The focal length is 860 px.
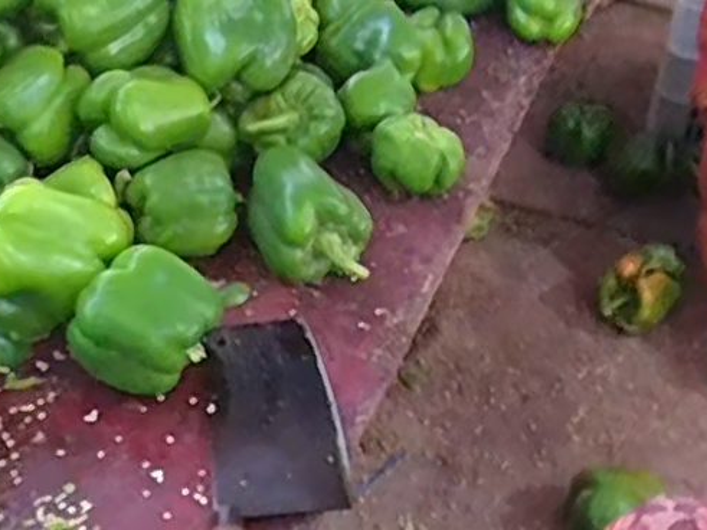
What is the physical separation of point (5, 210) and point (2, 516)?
200 millimetres

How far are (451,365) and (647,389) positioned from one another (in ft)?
0.788

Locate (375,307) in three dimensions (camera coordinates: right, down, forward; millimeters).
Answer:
(18, 35, 703)

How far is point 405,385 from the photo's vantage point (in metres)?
1.060

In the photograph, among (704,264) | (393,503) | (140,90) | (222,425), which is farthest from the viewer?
(704,264)

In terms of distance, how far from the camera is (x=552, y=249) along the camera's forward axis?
4.177 ft

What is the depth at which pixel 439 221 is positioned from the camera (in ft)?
2.558

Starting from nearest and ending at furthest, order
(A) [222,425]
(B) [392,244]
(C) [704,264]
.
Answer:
(A) [222,425], (B) [392,244], (C) [704,264]

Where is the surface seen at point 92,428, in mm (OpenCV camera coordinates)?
(-183, 114, 607)

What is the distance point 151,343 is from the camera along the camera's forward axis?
585mm

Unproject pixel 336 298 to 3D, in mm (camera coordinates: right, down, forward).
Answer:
(-14, 28, 705)

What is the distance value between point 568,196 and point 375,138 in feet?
2.159

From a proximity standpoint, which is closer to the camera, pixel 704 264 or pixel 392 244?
pixel 392 244

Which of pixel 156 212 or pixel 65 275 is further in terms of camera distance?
pixel 156 212

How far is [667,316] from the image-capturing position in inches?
44.20

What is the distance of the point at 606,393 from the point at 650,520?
2.238ft

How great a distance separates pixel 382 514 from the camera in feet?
2.998

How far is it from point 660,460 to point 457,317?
0.314 meters

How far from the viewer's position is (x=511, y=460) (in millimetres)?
978

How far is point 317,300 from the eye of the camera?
27.68 inches

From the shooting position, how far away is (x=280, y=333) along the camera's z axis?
68.1cm

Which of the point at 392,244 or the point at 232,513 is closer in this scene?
the point at 232,513

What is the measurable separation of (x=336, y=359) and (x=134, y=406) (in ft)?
0.497
